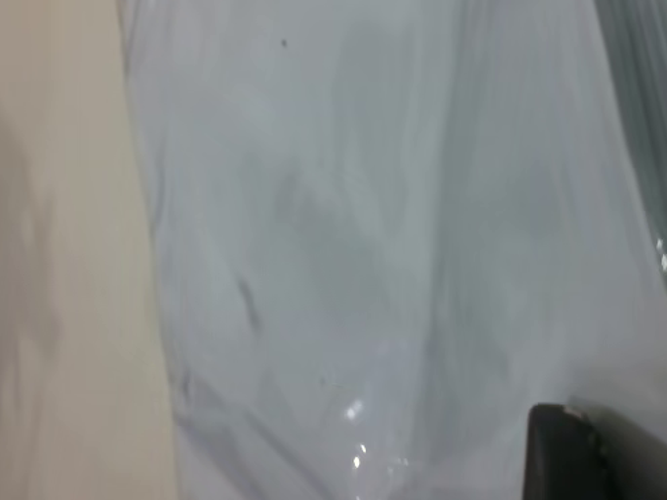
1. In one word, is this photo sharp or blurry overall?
Blurry
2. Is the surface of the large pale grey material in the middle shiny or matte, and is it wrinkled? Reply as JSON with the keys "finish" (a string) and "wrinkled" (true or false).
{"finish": "shiny", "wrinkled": true}
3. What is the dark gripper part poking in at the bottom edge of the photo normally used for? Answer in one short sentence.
It is used for grasping and holding objects.
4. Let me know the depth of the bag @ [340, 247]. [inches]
8.5 inches
